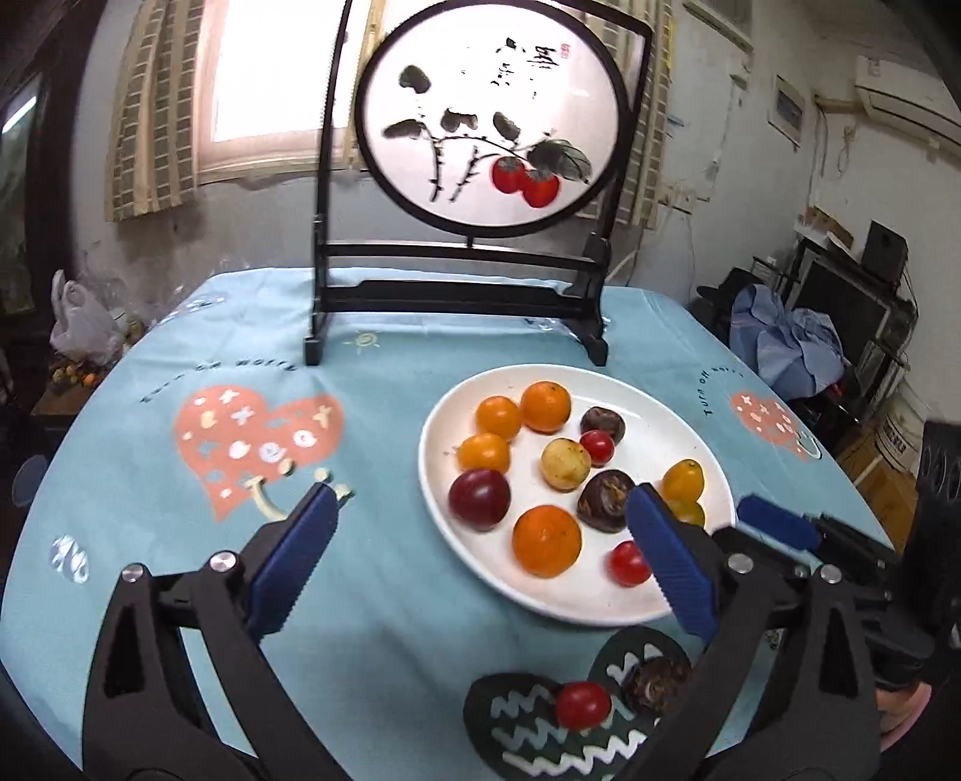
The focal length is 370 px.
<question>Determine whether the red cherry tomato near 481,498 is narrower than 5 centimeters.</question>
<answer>Yep</answer>
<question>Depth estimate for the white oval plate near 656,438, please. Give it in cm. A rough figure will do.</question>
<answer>Approximately 33 centimeters</answer>
